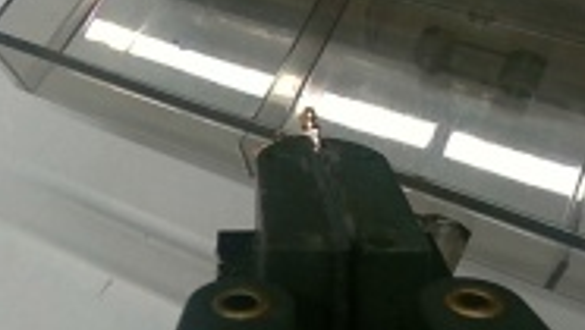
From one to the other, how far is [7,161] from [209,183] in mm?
69

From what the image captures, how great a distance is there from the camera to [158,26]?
0.244 metres

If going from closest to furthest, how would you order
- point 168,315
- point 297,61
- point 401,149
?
1. point 168,315
2. point 401,149
3. point 297,61

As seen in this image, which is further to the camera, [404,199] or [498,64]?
[498,64]

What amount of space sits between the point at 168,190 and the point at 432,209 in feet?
0.315

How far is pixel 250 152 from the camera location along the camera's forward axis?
15.6cm

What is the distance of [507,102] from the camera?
0.696ft

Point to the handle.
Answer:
(309, 127)

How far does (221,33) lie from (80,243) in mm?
89

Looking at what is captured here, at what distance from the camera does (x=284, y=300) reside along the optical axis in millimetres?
72

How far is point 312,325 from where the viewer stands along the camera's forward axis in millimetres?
80

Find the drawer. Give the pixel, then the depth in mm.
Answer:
(467, 117), 211 mm

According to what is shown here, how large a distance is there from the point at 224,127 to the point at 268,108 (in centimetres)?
7.3

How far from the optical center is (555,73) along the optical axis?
21.5cm

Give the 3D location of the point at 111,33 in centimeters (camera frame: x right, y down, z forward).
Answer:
(-6.6, -4.8, 24.4)

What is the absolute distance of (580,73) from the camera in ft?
0.701

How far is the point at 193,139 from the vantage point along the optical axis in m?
0.166

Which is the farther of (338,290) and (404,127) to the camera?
(404,127)

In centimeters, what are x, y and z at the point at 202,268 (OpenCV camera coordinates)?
(-2.6, 2.9, 19.2)
